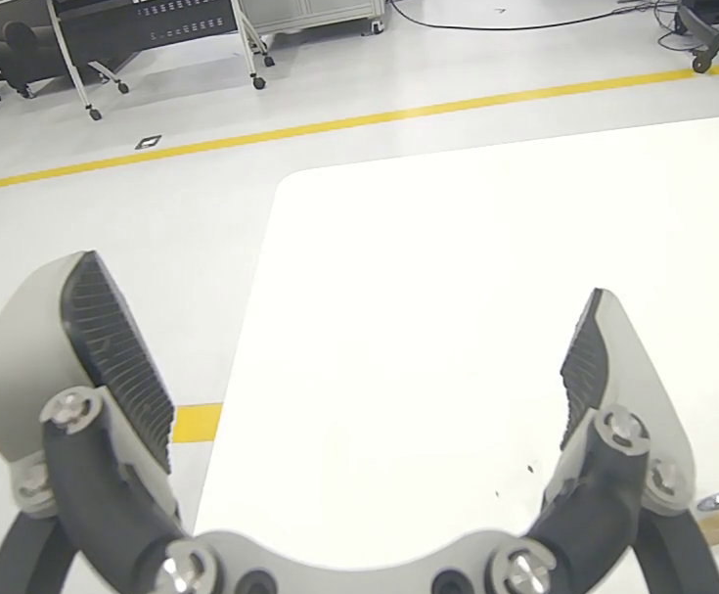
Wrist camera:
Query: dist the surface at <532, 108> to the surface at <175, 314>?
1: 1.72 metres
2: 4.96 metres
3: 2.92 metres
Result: 1
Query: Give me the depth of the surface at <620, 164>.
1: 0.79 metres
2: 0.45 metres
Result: 2
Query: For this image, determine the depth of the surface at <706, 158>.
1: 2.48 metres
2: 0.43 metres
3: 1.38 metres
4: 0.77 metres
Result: 2
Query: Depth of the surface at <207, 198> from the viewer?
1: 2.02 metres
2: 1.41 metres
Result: 1
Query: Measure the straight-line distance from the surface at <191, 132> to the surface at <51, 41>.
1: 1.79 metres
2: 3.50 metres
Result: 1
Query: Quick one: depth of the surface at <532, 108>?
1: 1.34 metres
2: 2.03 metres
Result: 2
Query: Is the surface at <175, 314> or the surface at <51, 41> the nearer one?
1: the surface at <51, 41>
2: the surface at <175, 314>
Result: 2
